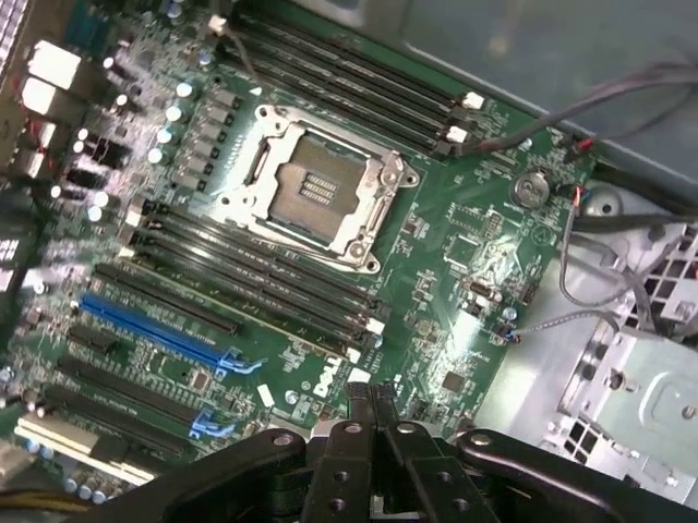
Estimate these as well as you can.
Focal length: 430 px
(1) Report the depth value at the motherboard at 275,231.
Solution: 25.4 cm
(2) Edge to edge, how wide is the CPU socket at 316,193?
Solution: 9.3 cm
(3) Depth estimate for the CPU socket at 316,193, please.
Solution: 25.2 cm
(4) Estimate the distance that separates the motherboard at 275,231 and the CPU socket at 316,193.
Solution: 3.3 cm
